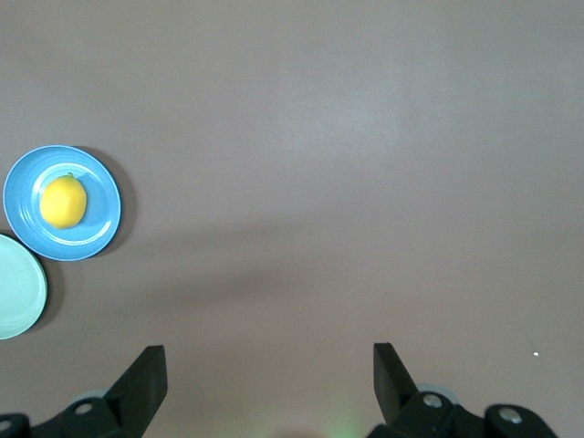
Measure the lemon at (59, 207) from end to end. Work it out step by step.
True span ≈ 7.9 cm
Edges: (46, 221), (81, 185)
Span in pixels = √((81 − 46)² + (221 − 185)²) = 50 px
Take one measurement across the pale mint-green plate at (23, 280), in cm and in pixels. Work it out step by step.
True span ≈ 15.9 cm
Edges: (23, 246), (23, 331)
Span in pixels = 331 − 246 = 85 px
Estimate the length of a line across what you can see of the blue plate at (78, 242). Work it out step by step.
True span ≈ 20.0 cm
Edges: (62, 145), (62, 260)
Span in pixels = 260 − 145 = 115 px
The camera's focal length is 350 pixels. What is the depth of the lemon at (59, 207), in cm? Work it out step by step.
Distance from the camera = focal length × true span / span in pixels = 350 × 7.9 / 50 = 55.3 cm
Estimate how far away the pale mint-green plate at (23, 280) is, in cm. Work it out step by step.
Distance from the camera = focal length × true span / span in pixels = 350 × 15.9 / 85 = 65.5 cm
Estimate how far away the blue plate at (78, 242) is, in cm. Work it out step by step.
Distance from the camera = focal length × true span / span in pixels = 350 × 20.0 / 115 = 60.9 cm
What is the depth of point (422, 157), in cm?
60.4
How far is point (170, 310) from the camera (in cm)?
65.2
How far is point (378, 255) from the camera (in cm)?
63.1
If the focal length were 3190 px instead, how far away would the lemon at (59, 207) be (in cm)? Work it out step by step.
Distance from the camera = focal length × true span / span in pixels = 3190 × 7.9 / 50 = 504.0 cm
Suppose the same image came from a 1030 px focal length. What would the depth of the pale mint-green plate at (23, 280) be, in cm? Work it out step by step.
Distance from the camera = focal length × true span / span in pixels = 1030 × 15.9 / 85 = 192.7 cm
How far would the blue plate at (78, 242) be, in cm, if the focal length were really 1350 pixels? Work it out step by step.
Distance from the camera = focal length × true span / span in pixels = 1350 × 20.0 / 115 = 234.8 cm
